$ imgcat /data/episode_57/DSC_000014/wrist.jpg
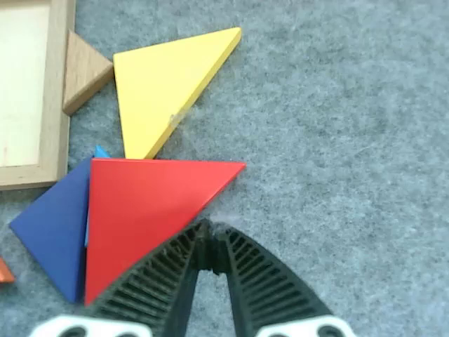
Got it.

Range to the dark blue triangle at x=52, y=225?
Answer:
13.9 centimetres
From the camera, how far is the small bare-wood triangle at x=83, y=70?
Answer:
16.0 centimetres
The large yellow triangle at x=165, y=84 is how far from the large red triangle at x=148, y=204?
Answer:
6.2 centimetres
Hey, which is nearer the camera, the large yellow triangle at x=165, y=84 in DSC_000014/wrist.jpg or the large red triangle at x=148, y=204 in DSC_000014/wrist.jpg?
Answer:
the large red triangle
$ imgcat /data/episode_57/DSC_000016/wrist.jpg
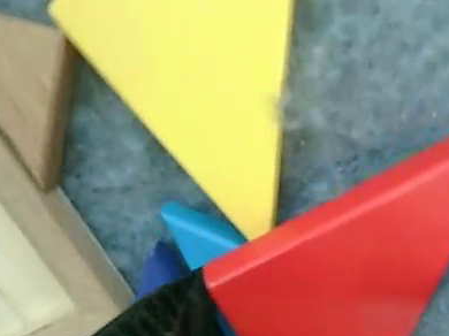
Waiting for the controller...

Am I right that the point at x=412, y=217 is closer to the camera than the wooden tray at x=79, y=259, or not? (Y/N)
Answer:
Y
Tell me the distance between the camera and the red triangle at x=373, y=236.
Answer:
10.0 centimetres
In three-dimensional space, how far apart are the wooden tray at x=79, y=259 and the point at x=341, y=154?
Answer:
6.3 centimetres
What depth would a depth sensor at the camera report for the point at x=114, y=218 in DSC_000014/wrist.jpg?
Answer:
13.0 centimetres
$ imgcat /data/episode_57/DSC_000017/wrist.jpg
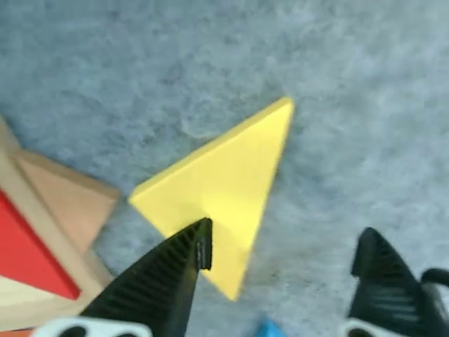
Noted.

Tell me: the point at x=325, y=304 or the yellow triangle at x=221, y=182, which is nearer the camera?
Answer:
the yellow triangle at x=221, y=182
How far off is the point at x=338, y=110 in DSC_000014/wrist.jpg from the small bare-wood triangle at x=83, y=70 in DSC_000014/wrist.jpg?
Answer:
13.0 centimetres
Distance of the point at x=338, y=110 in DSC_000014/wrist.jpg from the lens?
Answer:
16.2 centimetres
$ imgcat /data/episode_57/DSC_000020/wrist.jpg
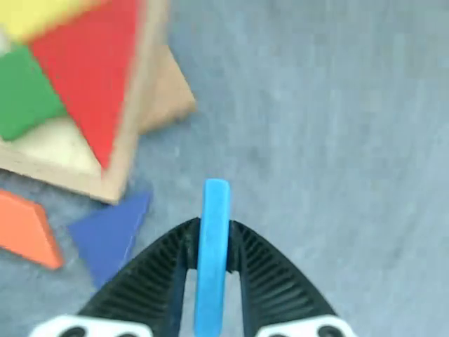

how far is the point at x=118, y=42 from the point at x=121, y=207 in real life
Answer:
8.0 centimetres
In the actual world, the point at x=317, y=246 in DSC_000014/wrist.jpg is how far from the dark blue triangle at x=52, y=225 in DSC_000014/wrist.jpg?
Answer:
11.8 centimetres
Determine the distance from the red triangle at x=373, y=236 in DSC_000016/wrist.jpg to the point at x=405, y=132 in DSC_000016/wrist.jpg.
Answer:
2.4 centimetres
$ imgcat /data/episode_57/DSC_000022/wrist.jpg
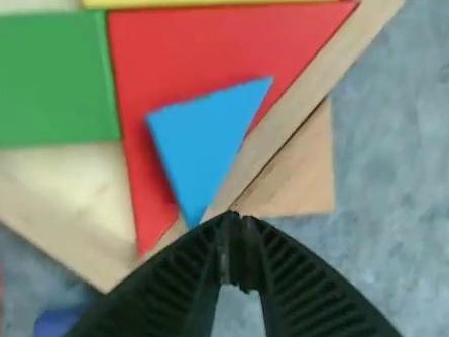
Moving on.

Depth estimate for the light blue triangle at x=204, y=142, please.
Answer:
12.4 centimetres
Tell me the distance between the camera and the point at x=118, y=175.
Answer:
13.4 centimetres
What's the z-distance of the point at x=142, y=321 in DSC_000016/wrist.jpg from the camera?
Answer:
10.1 centimetres
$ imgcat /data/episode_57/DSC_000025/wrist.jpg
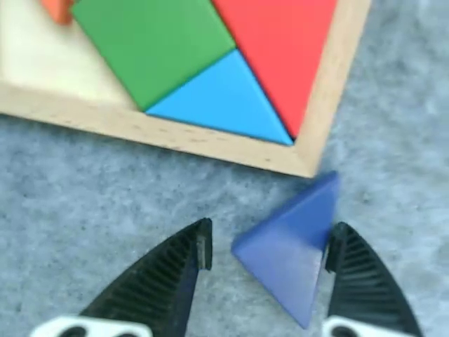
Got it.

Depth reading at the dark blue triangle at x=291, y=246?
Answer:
11.3 centimetres
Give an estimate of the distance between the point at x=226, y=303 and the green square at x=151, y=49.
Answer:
10.2 centimetres
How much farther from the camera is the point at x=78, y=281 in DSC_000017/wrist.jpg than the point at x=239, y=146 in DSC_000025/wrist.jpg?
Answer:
3.5 centimetres
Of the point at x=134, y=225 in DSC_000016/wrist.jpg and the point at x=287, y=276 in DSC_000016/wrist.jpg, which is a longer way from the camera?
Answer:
the point at x=134, y=225 in DSC_000016/wrist.jpg
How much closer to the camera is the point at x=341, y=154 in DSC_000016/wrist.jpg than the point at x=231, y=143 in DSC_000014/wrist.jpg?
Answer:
4.6 centimetres
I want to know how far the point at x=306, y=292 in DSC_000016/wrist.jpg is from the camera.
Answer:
10.4 centimetres
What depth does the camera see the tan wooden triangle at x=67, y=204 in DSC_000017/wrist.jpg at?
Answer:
11.6 centimetres
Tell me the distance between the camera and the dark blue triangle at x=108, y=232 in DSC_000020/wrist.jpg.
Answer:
16.3 centimetres
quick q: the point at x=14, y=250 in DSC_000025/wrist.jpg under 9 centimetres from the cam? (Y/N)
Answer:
N
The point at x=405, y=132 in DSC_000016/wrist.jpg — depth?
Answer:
10.8 centimetres
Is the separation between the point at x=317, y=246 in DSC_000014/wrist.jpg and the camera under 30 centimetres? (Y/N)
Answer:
Y
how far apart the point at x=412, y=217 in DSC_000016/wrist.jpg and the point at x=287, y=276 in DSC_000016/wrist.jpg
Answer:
2.7 centimetres
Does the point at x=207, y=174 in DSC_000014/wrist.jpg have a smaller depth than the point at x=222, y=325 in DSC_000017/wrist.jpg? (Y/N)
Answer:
Y
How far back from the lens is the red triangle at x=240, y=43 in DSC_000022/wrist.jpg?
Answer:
12.2 centimetres
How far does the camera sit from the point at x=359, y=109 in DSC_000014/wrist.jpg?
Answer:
16.1 centimetres
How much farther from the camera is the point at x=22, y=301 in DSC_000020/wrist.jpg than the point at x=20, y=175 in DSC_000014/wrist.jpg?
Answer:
2.9 centimetres
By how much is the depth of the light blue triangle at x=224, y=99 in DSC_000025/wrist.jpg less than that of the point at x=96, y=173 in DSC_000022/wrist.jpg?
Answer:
3.7 centimetres
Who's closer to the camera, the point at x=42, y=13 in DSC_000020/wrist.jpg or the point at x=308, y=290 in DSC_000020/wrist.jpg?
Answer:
the point at x=308, y=290 in DSC_000020/wrist.jpg
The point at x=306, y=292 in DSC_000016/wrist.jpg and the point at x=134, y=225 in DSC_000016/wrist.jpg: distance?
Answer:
4.5 centimetres
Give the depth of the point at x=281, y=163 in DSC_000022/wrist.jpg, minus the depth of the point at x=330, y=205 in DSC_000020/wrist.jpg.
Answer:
-4.7 centimetres
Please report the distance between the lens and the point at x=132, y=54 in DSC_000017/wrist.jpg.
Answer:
9.6 centimetres
